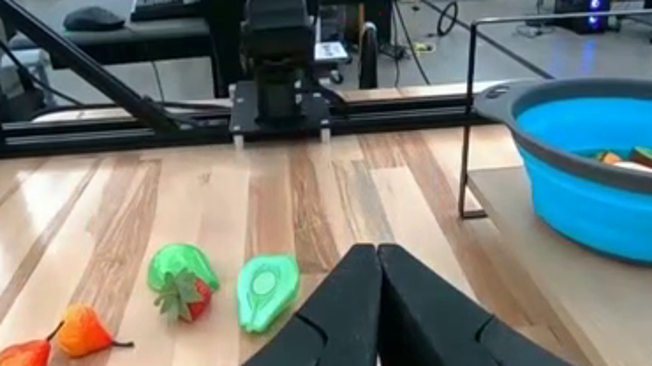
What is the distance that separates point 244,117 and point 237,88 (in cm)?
10.1

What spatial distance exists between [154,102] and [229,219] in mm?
240

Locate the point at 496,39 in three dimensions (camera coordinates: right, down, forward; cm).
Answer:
(126.3, -106.6, 423.4)

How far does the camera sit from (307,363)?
0.06 metres

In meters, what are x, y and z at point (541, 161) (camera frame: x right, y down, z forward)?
(0.143, -0.015, 0.379)

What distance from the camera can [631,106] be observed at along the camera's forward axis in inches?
18.62

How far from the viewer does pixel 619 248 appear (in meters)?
0.37

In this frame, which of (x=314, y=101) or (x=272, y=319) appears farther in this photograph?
(x=314, y=101)

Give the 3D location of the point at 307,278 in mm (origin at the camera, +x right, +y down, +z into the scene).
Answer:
(-15, 76, 461)

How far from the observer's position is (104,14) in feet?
3.50

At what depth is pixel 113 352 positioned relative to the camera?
0.39 m

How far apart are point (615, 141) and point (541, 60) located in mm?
3517

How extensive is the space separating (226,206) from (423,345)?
516 mm

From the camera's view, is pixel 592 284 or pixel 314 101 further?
pixel 314 101

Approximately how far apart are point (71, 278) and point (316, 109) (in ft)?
1.21

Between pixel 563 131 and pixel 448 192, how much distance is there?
0.14 m

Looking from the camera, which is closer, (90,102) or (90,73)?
(90,73)

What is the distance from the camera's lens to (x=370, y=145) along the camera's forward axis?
70.0cm

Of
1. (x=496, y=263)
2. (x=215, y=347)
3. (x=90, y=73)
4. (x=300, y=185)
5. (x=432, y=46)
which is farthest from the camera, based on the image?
(x=432, y=46)

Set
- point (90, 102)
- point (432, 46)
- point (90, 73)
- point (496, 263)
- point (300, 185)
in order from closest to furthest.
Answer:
1. point (496, 263)
2. point (300, 185)
3. point (90, 73)
4. point (90, 102)
5. point (432, 46)

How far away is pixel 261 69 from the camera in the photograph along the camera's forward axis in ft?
2.26

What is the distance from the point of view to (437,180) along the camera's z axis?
61.0cm

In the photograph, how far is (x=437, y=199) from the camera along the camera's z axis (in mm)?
570
